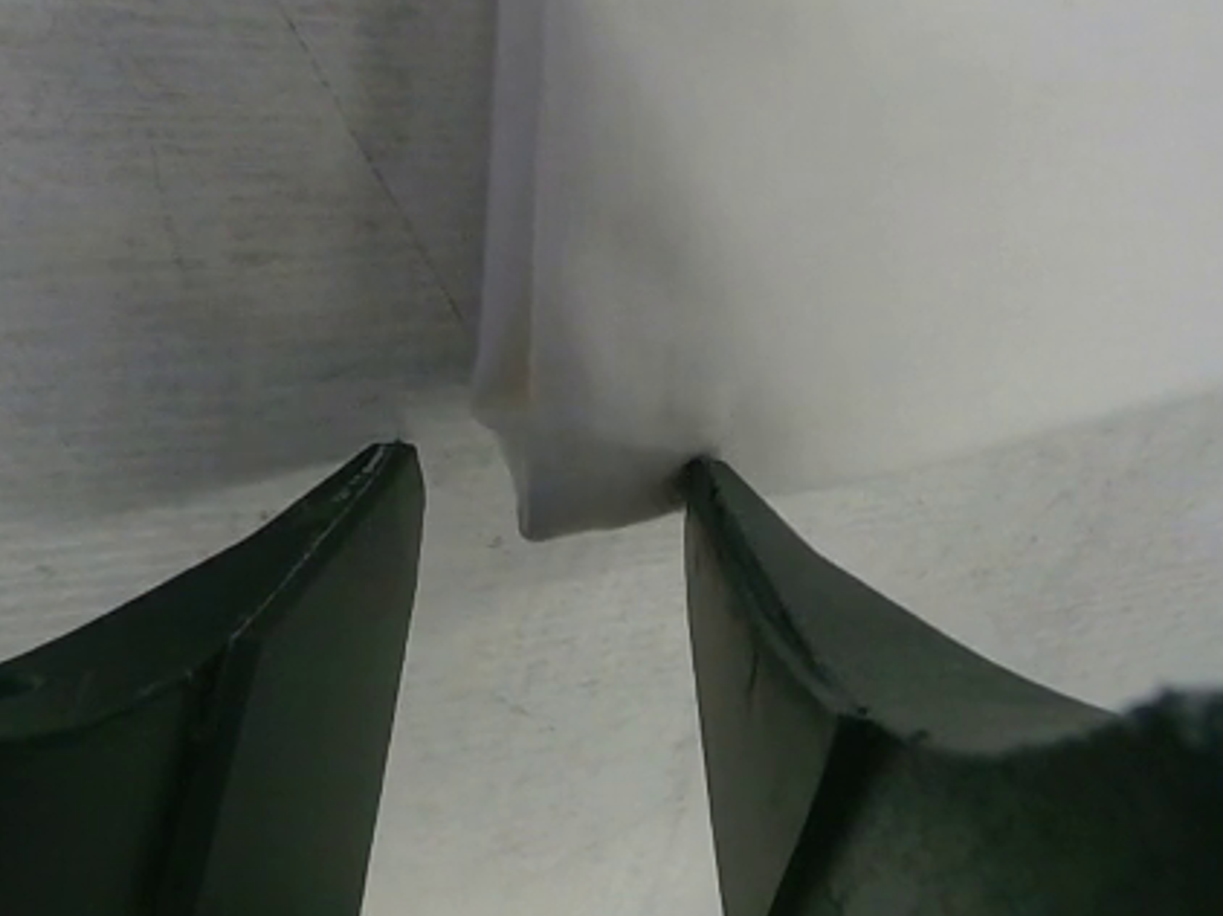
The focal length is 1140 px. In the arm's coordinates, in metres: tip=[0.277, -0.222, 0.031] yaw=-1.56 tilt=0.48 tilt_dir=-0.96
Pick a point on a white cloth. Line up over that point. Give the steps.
White cloth: at (1012, 44)
Where the gripper would land: (506, 410)
Offset right in the image ~ 0.074 m
Offset up in the image ~ 0.044 m
Image right, in the arm's axes = (cos(yaw), sin(yaw)) = (cos(-1.56), sin(-1.56)) = (0.011, -1.000)
Image up, in the arm's axes = (-sin(yaw), cos(yaw)) = (1.000, 0.011)
Move = offset right * image right + offset up * image up = 0.074 * (0.011, -1.000) + 0.044 * (1.000, 0.011) = (0.045, -0.074) m
Target = tip + move = (0.277, -0.222) + (0.045, -0.074) = (0.322, -0.296) m
Length of the move = sqrt(0.045**2 + (-0.074)**2) = 0.087 m
Lined up before moving (within 0.02 m)? 0.087 >= 0.02, so no
